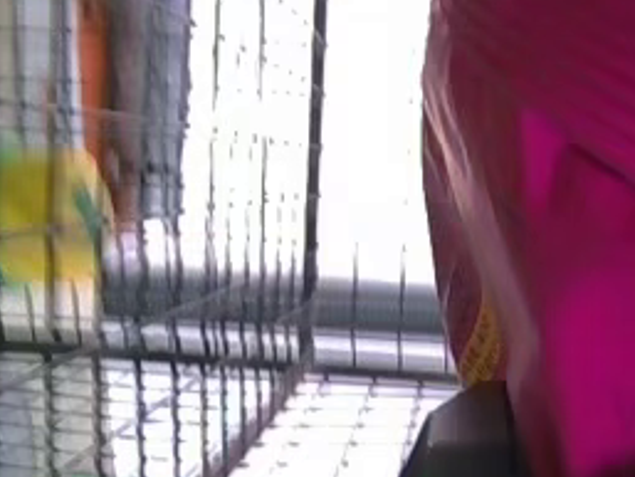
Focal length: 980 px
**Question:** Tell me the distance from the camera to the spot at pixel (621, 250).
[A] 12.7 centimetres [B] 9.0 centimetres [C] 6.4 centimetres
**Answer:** C

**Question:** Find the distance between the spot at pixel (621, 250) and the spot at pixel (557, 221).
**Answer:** 0.5 centimetres

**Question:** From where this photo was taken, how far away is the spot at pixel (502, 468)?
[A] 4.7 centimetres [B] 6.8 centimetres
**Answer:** B

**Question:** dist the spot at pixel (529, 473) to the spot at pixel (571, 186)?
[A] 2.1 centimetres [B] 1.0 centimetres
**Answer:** A

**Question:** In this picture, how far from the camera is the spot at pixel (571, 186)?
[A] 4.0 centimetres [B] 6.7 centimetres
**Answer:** B

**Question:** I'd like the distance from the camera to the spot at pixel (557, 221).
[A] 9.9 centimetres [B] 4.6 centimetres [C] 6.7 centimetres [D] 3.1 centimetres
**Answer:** C

